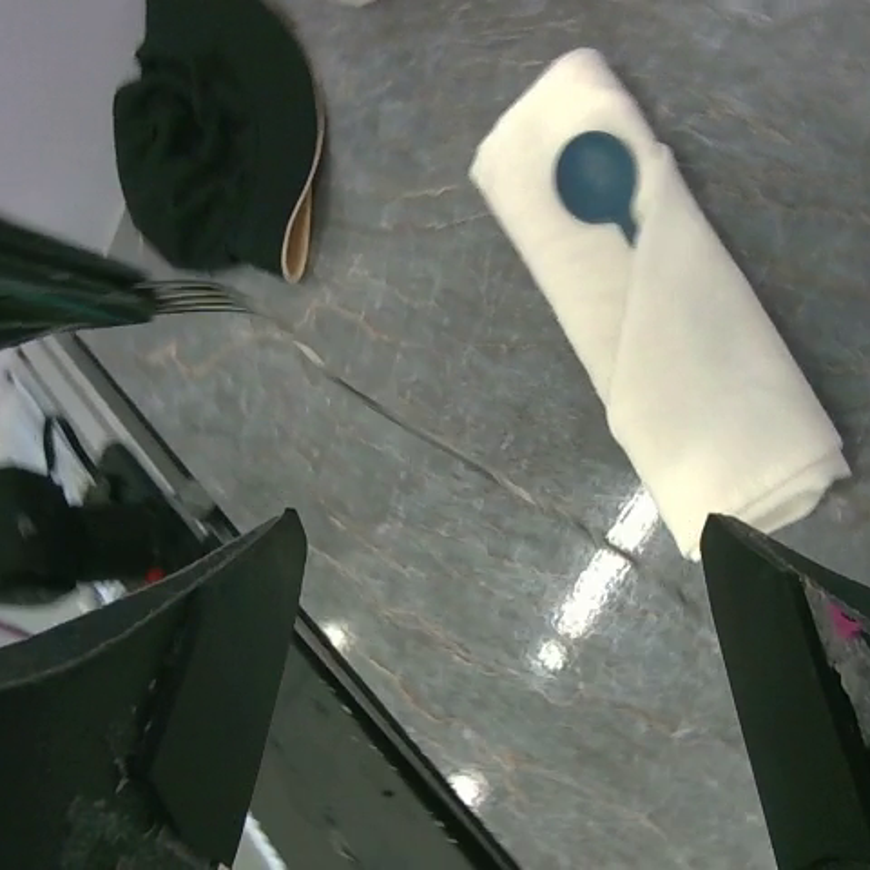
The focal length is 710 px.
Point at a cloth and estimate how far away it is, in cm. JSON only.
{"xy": [722, 426], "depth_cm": 30.7}
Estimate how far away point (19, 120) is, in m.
0.601
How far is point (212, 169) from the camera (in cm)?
52.4
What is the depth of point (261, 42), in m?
0.524
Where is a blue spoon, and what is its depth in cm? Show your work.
Pixel: (597, 164)
Endpoints: (595, 131), (595, 223)
Size in the image = 223 − 131 = 92 px
True size ≈ 4.4 cm
Distance = focal length × true size / size in the image = 710 × 4.4 / 92 = 34.0 cm
